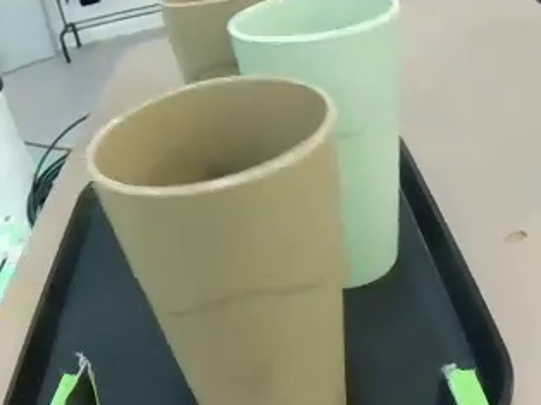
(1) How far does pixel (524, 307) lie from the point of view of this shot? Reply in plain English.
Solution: The estimated depth of pixel (524, 307) from the camera is 32.6 cm.
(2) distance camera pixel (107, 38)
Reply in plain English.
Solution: The depth at pixel (107, 38) is 402.6 cm.
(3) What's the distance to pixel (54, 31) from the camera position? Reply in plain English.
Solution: Pixel (54, 31) lies at roughly 396.1 cm from the camera.
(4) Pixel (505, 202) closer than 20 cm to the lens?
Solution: No
